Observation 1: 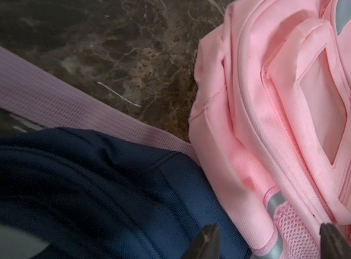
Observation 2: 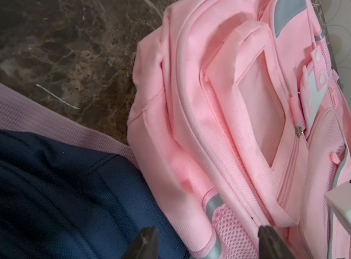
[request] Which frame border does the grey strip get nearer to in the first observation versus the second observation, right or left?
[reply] Right.
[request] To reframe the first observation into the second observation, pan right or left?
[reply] Right.
